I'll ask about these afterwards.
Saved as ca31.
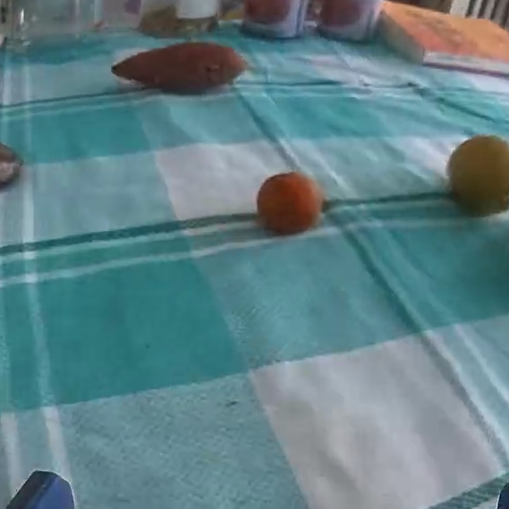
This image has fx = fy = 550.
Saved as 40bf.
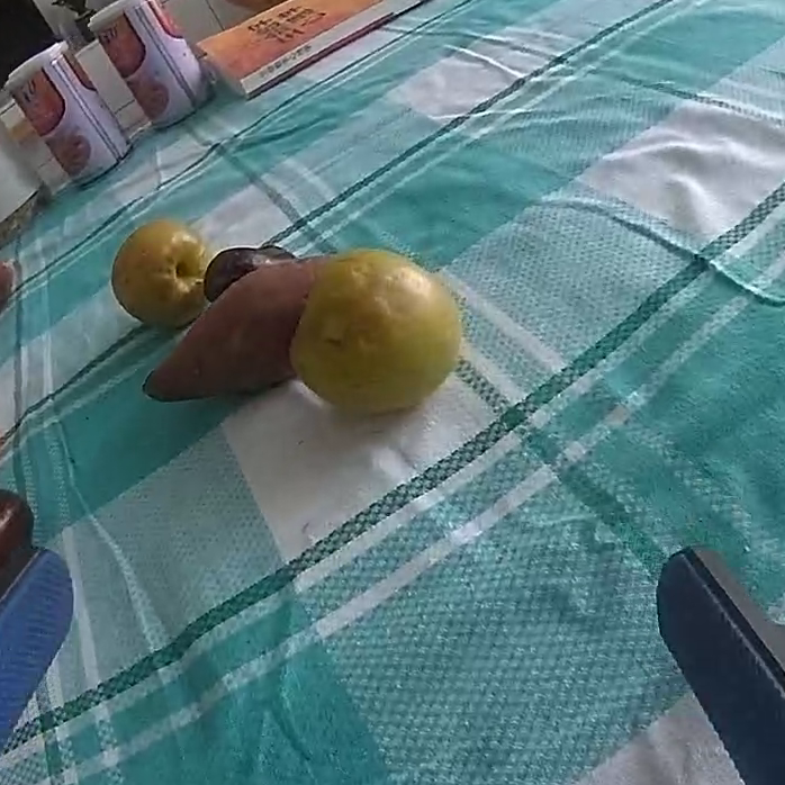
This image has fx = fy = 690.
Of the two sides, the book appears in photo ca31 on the right.
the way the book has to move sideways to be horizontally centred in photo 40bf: right.
